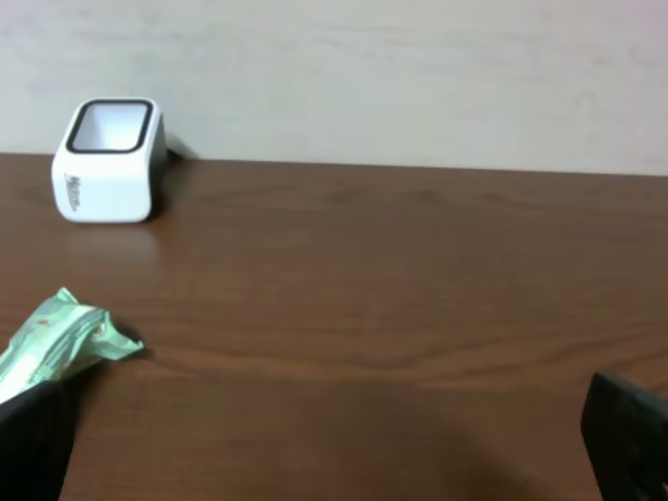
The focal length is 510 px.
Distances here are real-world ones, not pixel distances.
As the crow flies, pixel <634, 46> to pixel <448, 323> is 39.7 centimeters.
Pixel <634, 46> appears at a camera distance of 54.1 centimeters.
The straight-line distance between pixel <563, 364> and pixel <565, 450> is 7.1 centimeters.
Pixel <448, 323> lies at roughly 37.1 centimeters from the camera.
